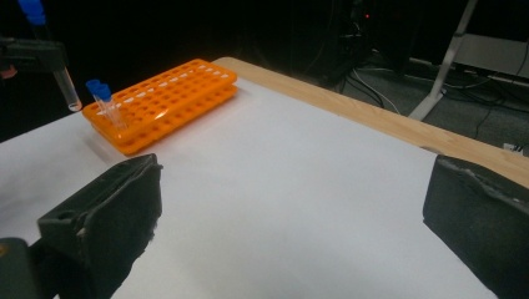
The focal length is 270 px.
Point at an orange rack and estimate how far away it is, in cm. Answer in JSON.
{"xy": [167, 100], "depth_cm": 44.0}
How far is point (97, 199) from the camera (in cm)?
6.4
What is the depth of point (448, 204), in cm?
8.0
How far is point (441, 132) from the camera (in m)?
0.448
